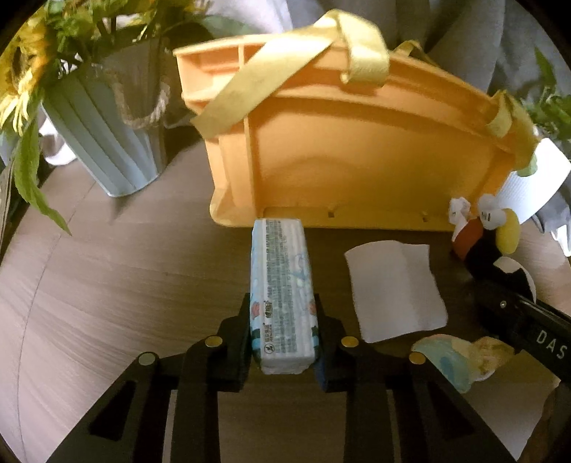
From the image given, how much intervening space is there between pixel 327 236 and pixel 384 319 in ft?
0.266

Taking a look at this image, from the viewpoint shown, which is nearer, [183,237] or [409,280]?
[409,280]

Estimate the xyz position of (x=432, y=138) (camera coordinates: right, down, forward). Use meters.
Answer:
(0.098, -0.064, 0.118)

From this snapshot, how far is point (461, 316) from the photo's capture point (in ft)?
0.454

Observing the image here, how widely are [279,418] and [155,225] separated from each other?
7.60 inches

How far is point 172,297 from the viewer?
0.149 meters

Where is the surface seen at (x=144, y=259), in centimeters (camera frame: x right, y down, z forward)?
(-12.3, 2.3, 16.8)

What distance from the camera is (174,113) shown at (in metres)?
0.305

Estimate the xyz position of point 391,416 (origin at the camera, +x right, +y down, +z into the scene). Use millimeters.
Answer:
(70, 119, 96)

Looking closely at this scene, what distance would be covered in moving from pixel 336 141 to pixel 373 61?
0.194 feet

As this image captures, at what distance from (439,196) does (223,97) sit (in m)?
0.186

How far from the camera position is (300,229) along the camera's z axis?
11.6 centimetres

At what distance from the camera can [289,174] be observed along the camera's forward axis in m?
0.153

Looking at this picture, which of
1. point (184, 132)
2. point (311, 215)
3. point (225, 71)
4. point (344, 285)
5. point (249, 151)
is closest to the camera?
point (225, 71)

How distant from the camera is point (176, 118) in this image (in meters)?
0.313

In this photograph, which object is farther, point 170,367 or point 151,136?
point 151,136

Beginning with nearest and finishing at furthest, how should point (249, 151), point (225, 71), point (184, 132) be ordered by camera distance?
point (225, 71), point (249, 151), point (184, 132)

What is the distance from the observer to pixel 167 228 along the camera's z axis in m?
0.189

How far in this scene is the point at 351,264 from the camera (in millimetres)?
163

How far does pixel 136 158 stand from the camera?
19.3 cm

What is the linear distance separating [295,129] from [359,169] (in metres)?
0.055

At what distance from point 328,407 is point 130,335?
148mm
